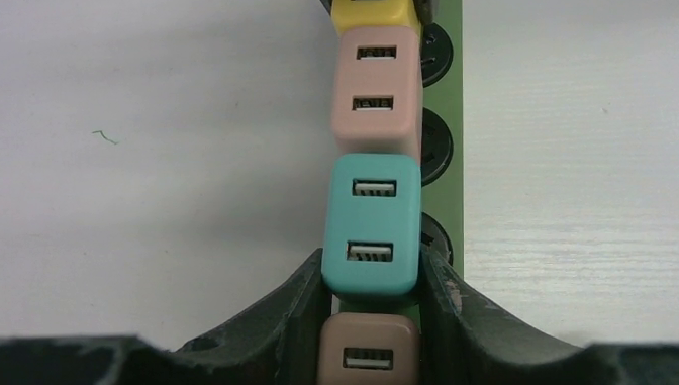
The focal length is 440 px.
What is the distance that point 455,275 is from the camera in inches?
4.44

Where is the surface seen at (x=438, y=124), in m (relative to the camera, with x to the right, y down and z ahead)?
(0.043, -0.029, 0.186)

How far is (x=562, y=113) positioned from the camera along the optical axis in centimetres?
20.2

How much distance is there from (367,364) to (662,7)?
0.24m

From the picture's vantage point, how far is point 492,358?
0.192 ft

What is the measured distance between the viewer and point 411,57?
0.14m

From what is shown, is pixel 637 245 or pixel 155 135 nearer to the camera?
pixel 637 245

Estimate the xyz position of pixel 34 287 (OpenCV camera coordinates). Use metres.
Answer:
(-0.143, 0.045, 0.218)

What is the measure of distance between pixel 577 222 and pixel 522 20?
11.4cm

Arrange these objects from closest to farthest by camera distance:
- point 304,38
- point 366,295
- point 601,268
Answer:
1. point 366,295
2. point 601,268
3. point 304,38

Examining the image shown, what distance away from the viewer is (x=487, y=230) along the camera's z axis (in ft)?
0.62

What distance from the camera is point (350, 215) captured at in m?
0.12

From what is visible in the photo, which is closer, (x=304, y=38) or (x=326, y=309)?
(x=326, y=309)

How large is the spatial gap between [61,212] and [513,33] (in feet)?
0.82

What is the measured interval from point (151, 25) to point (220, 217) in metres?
0.13

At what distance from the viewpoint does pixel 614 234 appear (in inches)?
7.00

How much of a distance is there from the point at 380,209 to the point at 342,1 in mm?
72

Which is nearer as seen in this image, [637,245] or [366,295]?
[366,295]

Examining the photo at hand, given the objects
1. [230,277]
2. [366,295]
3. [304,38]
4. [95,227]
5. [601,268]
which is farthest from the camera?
[304,38]

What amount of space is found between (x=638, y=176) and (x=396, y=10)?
5.30 inches

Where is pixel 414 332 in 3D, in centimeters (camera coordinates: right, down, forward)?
(2.0, 3.7, 11.3)

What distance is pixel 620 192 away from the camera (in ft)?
0.60

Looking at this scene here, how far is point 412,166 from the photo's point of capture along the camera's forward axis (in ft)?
0.41
